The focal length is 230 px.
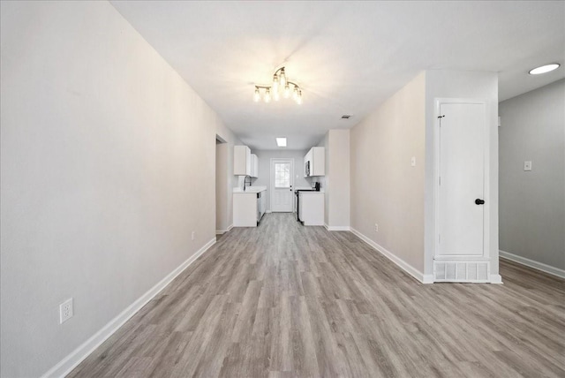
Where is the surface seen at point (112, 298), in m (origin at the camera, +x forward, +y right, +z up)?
(1.70, -1.26, -0.81)

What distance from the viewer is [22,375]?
1101mm

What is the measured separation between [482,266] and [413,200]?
1.02m

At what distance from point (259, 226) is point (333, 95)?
3.86 metres

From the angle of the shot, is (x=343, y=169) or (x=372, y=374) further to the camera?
(x=343, y=169)

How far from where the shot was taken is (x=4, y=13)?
104 cm

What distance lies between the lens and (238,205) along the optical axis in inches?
239

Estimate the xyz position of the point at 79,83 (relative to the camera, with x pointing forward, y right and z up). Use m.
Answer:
(1.42, -1.26, 0.65)

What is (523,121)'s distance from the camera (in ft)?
10.7

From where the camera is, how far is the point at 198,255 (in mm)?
3451

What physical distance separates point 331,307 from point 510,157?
3.63 meters

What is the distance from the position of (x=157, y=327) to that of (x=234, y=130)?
4595mm

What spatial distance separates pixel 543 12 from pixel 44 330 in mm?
3903

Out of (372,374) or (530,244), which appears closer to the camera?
(372,374)

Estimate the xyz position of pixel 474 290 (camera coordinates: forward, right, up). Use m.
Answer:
(2.45, 2.04, -1.08)

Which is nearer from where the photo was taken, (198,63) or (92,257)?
(92,257)

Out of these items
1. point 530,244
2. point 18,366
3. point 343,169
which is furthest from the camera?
point 343,169

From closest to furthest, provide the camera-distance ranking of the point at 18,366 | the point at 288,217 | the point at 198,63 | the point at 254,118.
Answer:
the point at 18,366 < the point at 198,63 < the point at 254,118 < the point at 288,217

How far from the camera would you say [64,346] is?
52.1 inches

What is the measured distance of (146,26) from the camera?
190 centimetres

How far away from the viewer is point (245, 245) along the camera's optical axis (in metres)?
4.23

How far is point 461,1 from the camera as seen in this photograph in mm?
1651

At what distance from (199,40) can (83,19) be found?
86 centimetres
